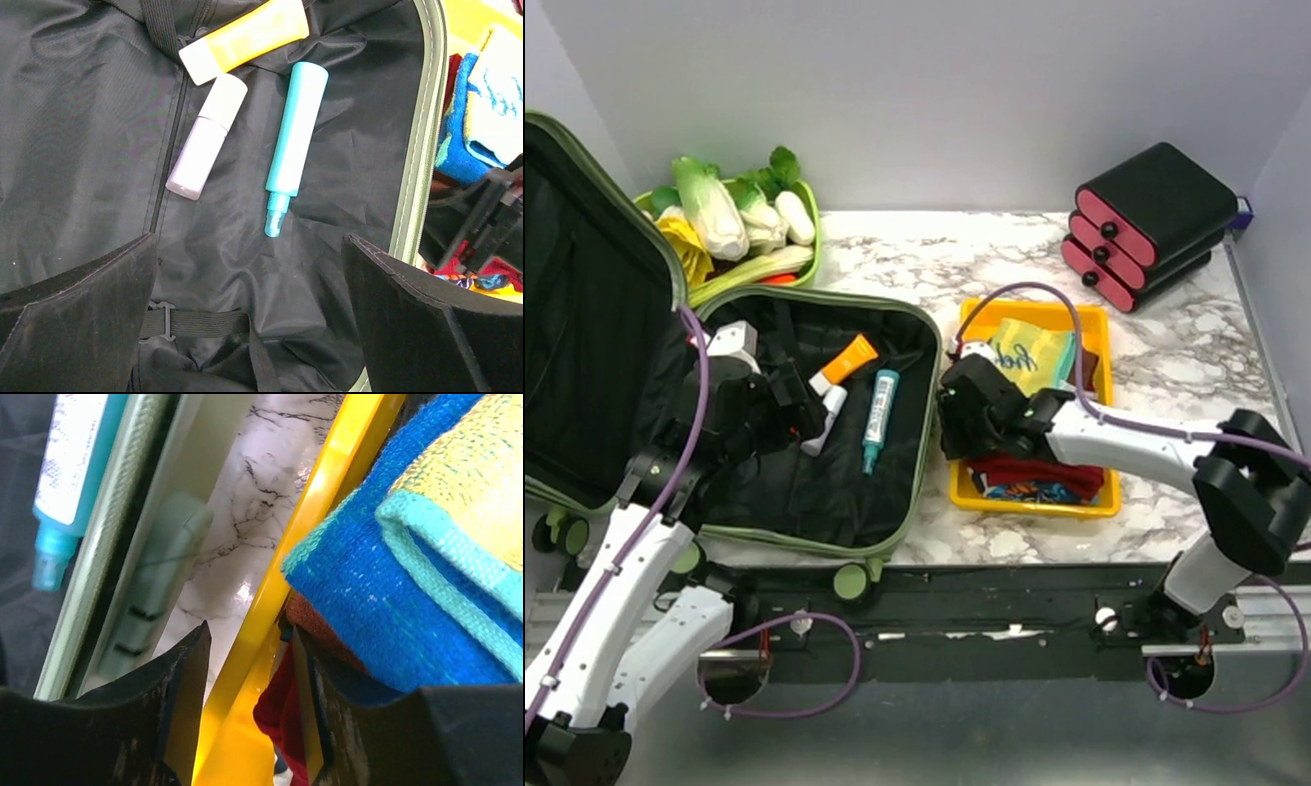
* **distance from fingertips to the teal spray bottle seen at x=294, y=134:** 19.0 cm.
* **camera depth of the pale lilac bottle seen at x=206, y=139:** 28.4 cm.
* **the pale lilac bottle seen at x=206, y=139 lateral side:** Left.
